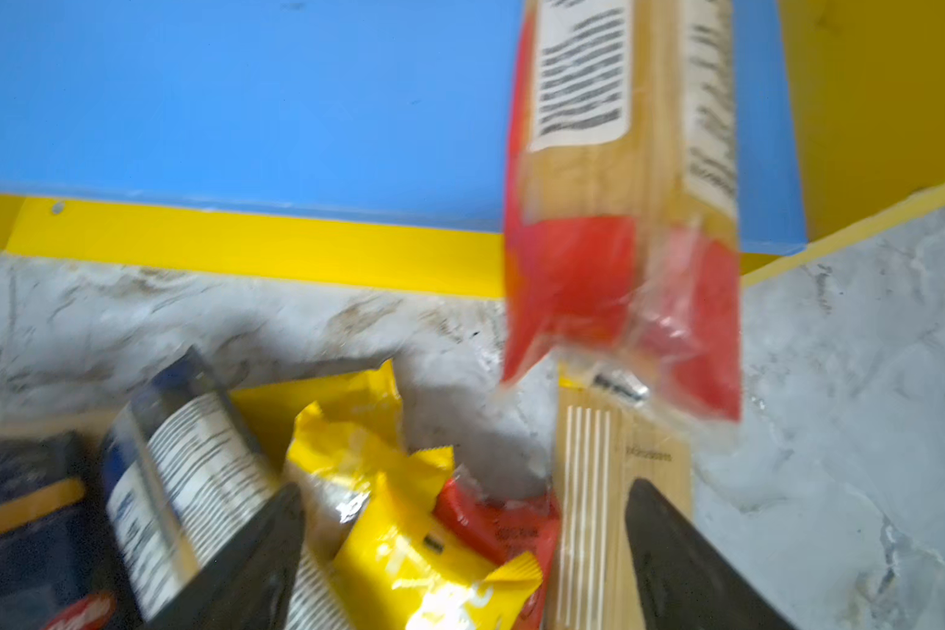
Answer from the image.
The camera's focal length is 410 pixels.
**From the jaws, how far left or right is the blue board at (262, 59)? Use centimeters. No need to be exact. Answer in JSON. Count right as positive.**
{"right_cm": -9}

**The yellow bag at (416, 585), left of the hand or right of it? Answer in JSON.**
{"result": "left"}

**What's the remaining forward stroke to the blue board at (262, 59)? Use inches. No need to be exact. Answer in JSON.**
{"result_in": 6}

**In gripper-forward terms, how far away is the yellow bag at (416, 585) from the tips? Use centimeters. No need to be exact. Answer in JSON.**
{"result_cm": 4}

